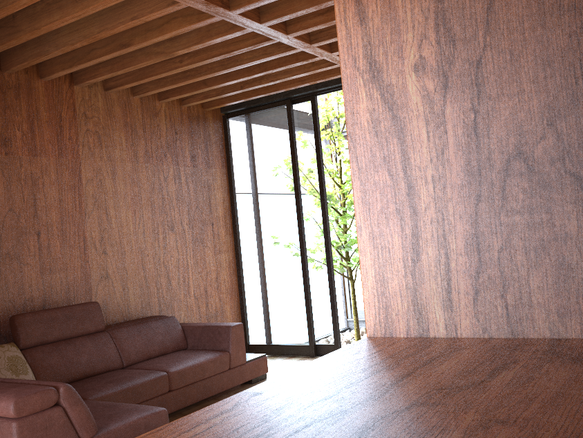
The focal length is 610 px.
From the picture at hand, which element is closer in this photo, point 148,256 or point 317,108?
point 148,256

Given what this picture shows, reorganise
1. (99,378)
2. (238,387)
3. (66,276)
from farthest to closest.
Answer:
(238,387) → (66,276) → (99,378)

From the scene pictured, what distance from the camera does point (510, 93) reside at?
724 mm

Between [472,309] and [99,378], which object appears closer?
[472,309]

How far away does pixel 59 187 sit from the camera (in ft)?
13.9

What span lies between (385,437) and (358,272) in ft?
23.1

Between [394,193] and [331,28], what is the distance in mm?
3318

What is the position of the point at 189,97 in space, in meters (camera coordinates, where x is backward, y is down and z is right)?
(-5.31, -1.05, -0.88)

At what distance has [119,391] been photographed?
350cm

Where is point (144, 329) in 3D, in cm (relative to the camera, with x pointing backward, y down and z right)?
(-434, 78, -104)

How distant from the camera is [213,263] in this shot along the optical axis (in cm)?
551

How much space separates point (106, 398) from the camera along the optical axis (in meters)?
3.41

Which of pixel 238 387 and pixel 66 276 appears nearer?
pixel 66 276

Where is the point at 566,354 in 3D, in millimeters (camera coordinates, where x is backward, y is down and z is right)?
(-618, 137, 278)

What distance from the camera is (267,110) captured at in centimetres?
555

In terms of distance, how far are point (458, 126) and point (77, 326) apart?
12.0ft

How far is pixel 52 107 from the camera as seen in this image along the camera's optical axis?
424 cm

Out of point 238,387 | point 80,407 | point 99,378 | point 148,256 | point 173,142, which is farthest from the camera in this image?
point 173,142

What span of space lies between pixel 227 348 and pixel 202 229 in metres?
1.38

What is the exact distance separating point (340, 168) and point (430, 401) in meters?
5.90

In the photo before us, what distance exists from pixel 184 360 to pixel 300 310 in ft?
5.12

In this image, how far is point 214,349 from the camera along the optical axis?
14.6 feet

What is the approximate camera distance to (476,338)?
0.75 m
